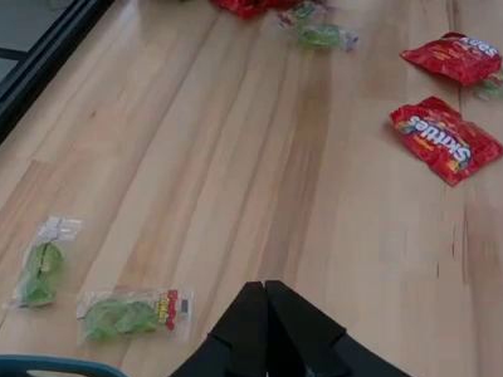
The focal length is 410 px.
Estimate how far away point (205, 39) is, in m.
0.432
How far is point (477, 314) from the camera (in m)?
0.259
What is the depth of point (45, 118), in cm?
37.4
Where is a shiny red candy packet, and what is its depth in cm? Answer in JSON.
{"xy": [448, 142], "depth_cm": 32.8}
